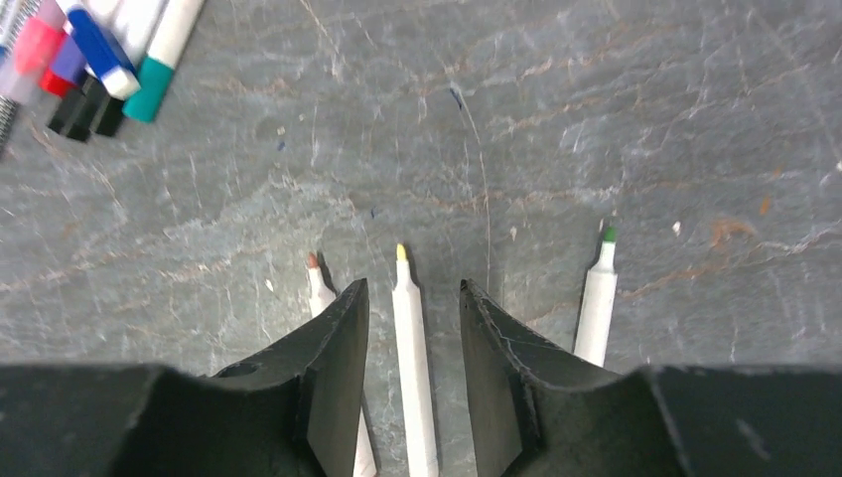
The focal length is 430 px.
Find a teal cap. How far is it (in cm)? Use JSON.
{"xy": [141, 106], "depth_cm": 20.5}
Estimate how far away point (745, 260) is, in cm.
18.8
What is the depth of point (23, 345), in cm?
21.9
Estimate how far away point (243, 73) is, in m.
0.209
